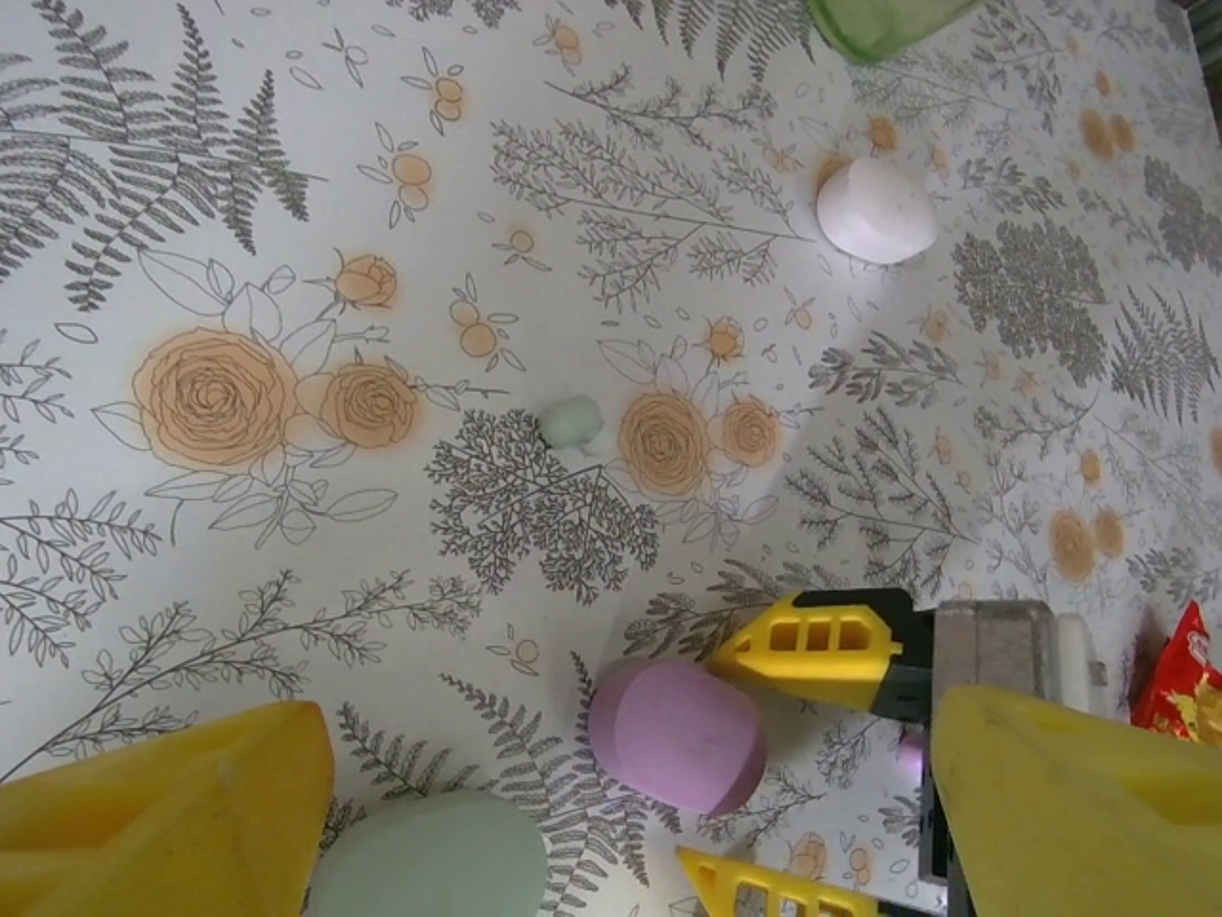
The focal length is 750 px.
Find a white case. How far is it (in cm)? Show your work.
Location: (875, 207)
Endpoints: (843, 167), (906, 261)
Size in pixels = √((906 − 843)² + (261 − 167)²) = 113 px
Real size ≈ 5.4 cm
Distance = focal length × real size / size in pixels = 750 × 5.4 / 113 = 35.8 cm
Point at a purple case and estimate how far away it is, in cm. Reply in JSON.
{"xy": [678, 736], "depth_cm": 22.5}
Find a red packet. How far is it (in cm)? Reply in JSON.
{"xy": [1184, 679], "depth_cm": 38.9}
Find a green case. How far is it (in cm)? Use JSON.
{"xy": [430, 860], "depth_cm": 18.5}
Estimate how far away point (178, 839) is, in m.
0.067
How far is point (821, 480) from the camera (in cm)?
31.3
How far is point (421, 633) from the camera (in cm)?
22.0
